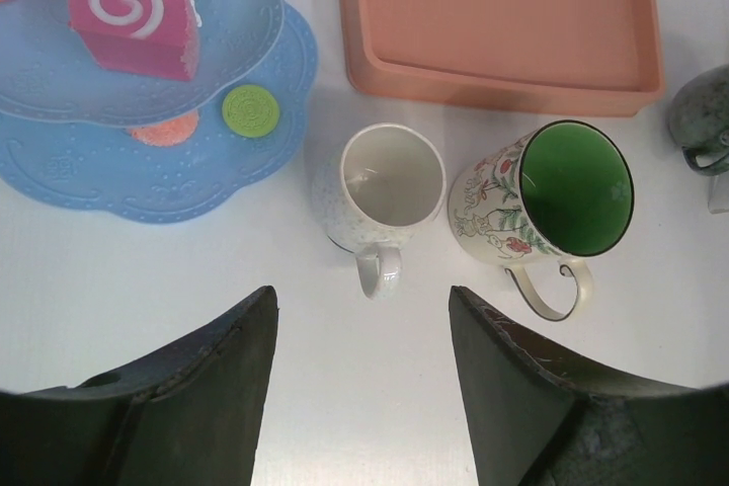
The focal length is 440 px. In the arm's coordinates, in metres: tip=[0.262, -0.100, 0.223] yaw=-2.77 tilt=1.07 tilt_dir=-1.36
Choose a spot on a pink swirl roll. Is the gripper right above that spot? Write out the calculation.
Pink swirl roll: at (133, 30)
Going straight down, the gripper lands at: (291, 309)
Offset right in the image ≈ -0.098 m
Offset up in the image ≈ 0.134 m
Image right, in the arm's axes = (cos(yaw), sin(yaw)) = (cos(-2.77), sin(-2.77)) = (-0.932, -0.363)
Image up, in the arm's axes = (-sin(yaw), cos(yaw)) = (0.363, -0.932)
Move = offset right × image right + offset up × image up = -0.098 × (-0.932, -0.363) + 0.134 × (0.363, -0.932) = (0.140, -0.089) m
Goal = tip + move = (0.262, -0.100) + (0.140, -0.089) = (0.402, -0.189) m
Distance to move = √(0.140² + (-0.089)²) = 0.166 m
Lined up (within 0.02 m)? 0.166 ≥ 0.02, so no
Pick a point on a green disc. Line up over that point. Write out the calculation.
Green disc: at (250, 104)
Going straight down, the gripper lands at: (291, 309)
Offset right in the image ≈ -0.039 m
Offset up in the image ≈ 0.164 m
Image right, in the arm's axes = (cos(yaw), sin(yaw)) = (cos(-2.77), sin(-2.77)) = (-0.932, -0.363)
Image up, in the arm's axes = (-sin(yaw), cos(yaw)) = (0.363, -0.932)
Move = offset right × image right + offset up × image up = -0.039 × (-0.932, -0.363) + 0.164 × (0.363, -0.932) = (0.096, -0.139) m
Goal = tip + move = (0.262, -0.100) + (0.096, -0.139) = (0.358, -0.239) m
Distance to move = √(0.096² + (-0.139)²) = 0.169 m
Lined up before the move (within 0.02 m)? 0.169 ≥ 0.02, so no
